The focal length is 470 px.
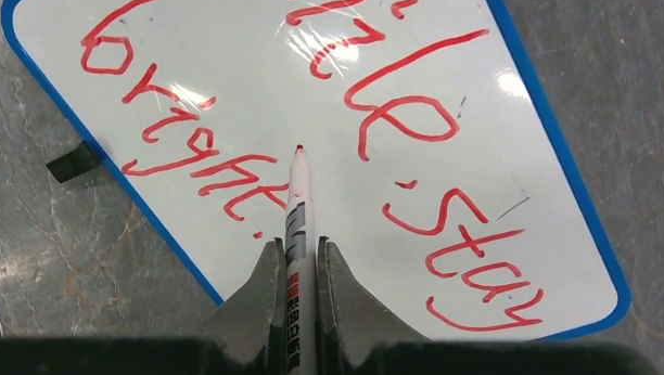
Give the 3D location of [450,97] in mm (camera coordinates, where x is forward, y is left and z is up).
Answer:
(210, -52, 40)

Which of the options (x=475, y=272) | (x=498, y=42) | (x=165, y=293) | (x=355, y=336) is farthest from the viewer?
(x=165, y=293)

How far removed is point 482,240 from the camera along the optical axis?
23.8 cm

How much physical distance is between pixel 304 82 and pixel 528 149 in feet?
0.35

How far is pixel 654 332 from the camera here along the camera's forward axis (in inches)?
21.67

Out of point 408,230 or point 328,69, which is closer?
point 328,69

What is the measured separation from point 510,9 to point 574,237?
10.37 inches

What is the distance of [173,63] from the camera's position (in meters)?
0.22

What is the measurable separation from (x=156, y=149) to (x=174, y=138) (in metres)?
0.01

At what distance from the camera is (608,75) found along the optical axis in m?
0.49

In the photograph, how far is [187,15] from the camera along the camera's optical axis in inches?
8.36

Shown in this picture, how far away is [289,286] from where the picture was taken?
0.10 metres

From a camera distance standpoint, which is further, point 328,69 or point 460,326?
point 460,326

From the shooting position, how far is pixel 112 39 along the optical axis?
222 mm

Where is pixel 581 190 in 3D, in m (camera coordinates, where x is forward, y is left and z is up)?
(0.219, -0.114, -0.001)

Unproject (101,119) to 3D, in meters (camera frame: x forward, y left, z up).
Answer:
(0.242, 0.122, 0.036)

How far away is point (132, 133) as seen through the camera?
0.796 feet

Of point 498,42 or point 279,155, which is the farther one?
point 279,155

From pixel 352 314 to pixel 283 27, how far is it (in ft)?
0.51

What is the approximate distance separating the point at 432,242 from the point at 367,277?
0.04 metres

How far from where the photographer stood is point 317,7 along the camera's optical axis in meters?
0.20

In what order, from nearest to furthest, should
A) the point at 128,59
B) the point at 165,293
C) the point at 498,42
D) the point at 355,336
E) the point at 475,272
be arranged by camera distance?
1. the point at 355,336
2. the point at 498,42
3. the point at 128,59
4. the point at 475,272
5. the point at 165,293
